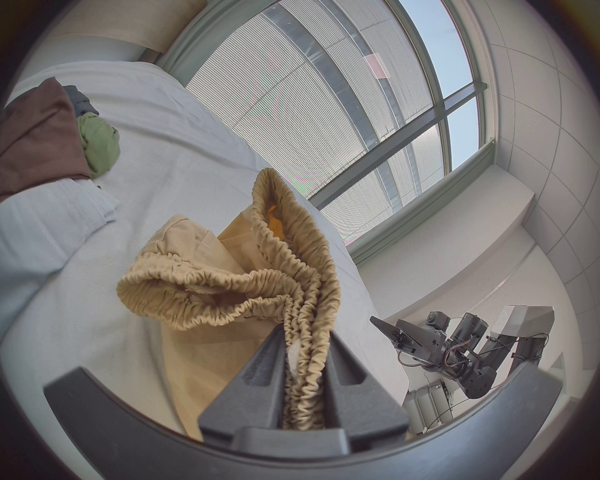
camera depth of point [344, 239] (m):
1.82
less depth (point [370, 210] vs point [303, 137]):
point [303, 137]
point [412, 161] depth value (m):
1.36
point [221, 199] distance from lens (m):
0.36
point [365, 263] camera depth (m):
1.95
